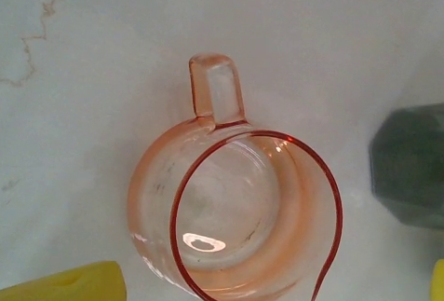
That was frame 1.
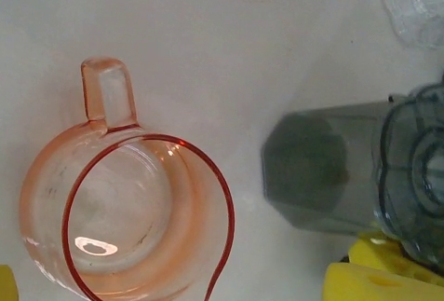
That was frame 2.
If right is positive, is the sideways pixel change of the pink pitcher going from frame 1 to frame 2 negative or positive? negative
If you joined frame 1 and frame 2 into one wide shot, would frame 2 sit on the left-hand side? no
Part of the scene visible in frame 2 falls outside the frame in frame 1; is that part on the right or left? right
